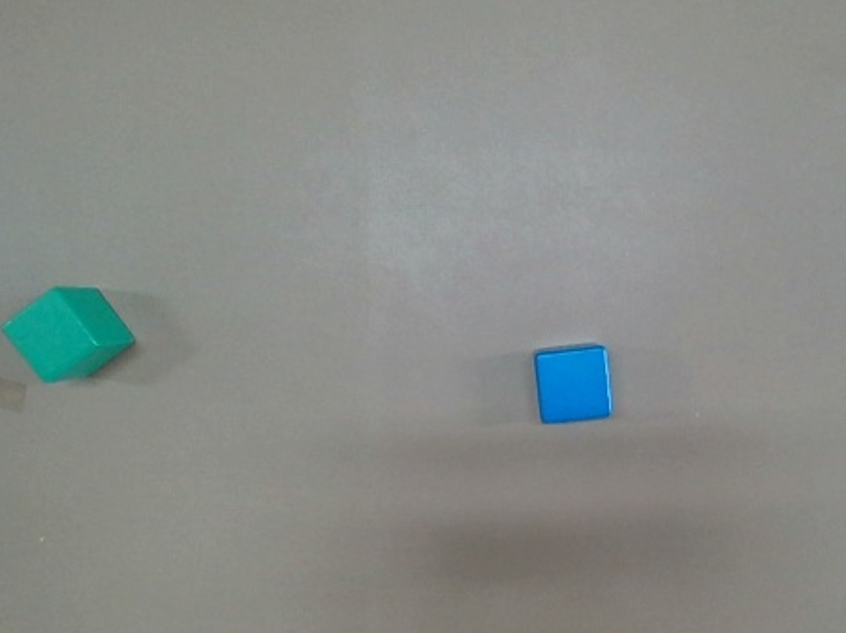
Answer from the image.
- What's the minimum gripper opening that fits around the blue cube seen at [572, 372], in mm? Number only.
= 50
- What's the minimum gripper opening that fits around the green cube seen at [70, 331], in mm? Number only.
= 65
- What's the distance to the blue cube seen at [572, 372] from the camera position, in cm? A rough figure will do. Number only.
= 51
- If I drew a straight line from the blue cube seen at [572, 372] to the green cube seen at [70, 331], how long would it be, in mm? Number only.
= 344
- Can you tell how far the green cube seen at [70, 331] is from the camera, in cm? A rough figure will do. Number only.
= 49
